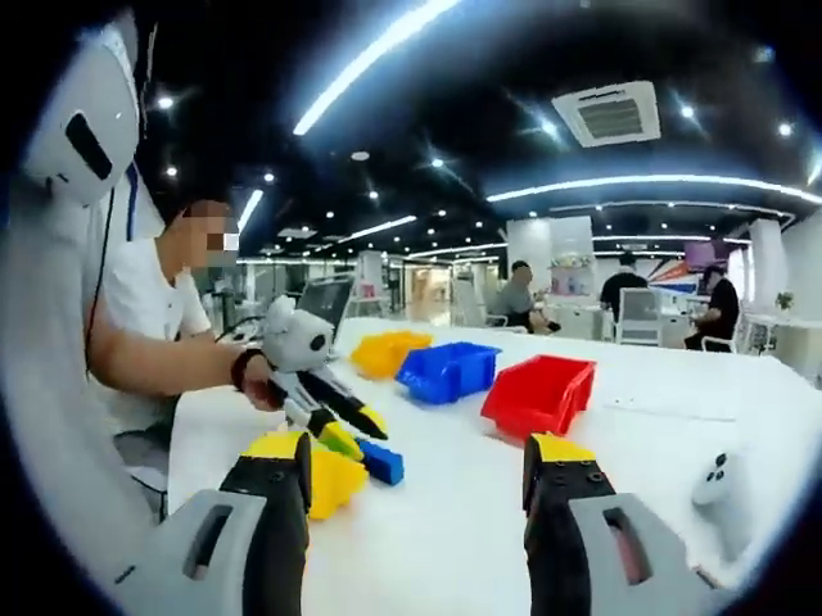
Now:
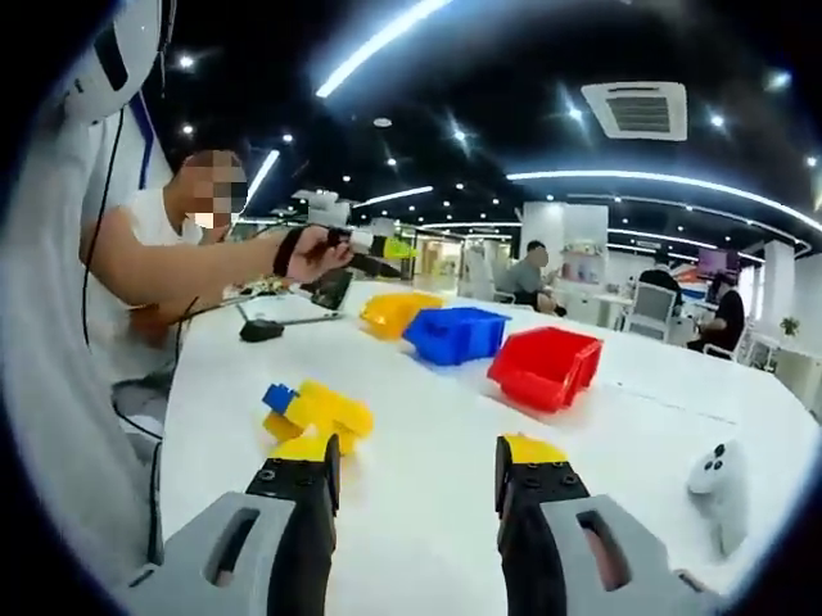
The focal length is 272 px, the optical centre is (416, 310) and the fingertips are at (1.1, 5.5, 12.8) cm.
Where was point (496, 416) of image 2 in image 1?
[493, 454]
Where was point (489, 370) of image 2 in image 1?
[483, 408]
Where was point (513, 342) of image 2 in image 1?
[504, 377]
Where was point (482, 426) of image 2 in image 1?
[481, 466]
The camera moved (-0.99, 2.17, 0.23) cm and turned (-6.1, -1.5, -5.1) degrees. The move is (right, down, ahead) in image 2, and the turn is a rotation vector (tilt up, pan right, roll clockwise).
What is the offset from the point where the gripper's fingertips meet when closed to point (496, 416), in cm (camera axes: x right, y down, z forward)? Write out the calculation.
Same point in image 1: (493, 454)
Lens distortion: too large to triangulate
Depth ≈ 29.3 cm
Right of the camera ≈ 9.4 cm
Down from the camera ≈ 12.5 cm
From the fingertips = (right, down, depth) − fingertips = (9.4, 12.5, 29.3) − (1.1, 5.5, 12.8) = (8.3, 7.0, 16.5) cm
Between the fingers? no
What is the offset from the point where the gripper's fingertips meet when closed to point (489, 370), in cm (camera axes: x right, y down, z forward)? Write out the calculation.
Same point in image 1: (483, 408)
Lens distortion: too large to triangulate
Depth ≈ 34.8 cm
Right of the camera ≈ 9.8 cm
Down from the camera ≈ 8.0 cm
From the fingertips = (right, down, depth) − fingertips = (9.8, 8.0, 34.8) − (1.1, 5.5, 12.8) = (8.7, 2.5, 22.0) cm
Between the fingers? no
